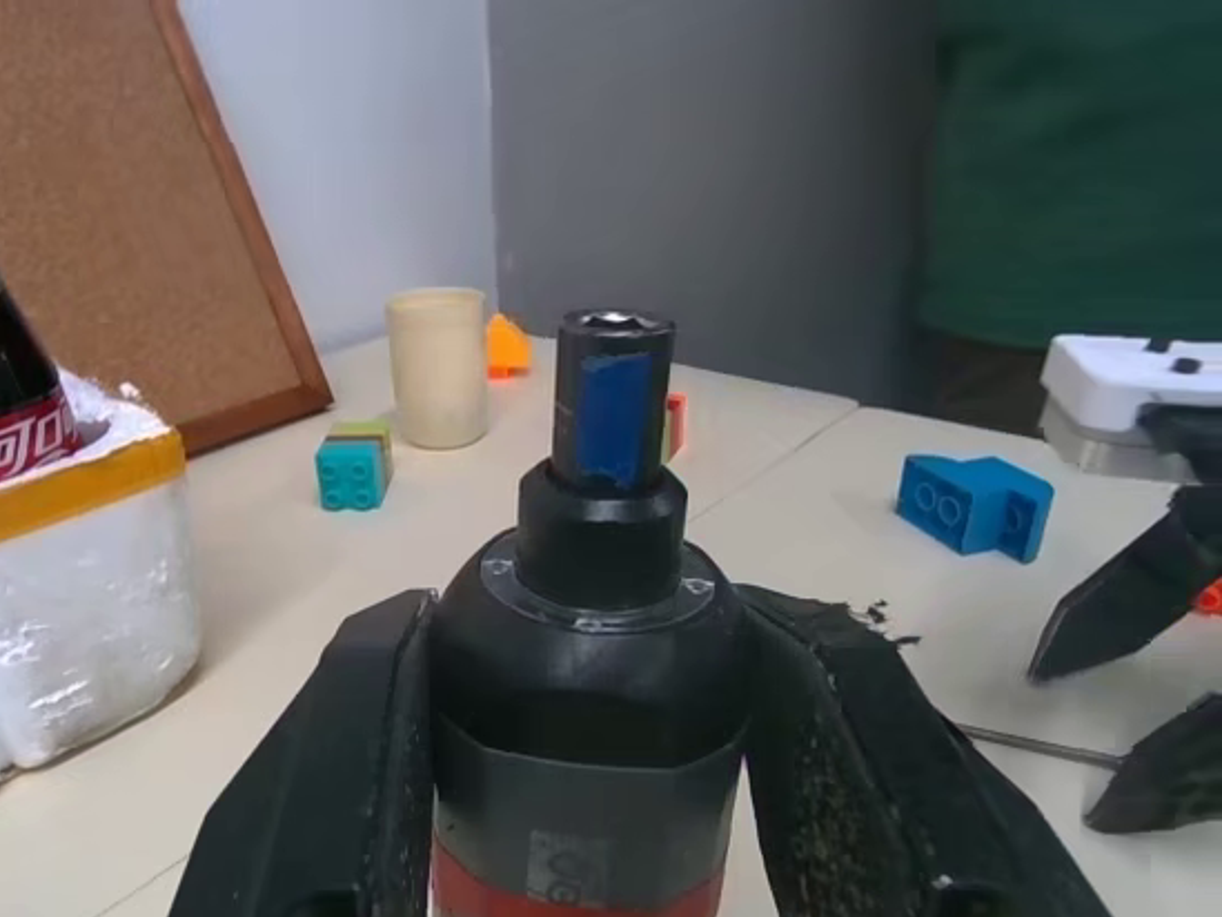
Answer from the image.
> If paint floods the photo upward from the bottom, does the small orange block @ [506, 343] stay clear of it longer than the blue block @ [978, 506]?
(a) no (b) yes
b
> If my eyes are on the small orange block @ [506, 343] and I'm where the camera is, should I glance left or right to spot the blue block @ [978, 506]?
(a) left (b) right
b
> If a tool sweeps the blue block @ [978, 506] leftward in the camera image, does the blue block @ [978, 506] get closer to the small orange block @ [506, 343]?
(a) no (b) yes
b
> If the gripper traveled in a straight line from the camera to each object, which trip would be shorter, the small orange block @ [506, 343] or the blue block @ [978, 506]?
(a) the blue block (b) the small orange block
a
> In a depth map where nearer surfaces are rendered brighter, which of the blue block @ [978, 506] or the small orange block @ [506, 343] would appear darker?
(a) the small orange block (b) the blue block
a
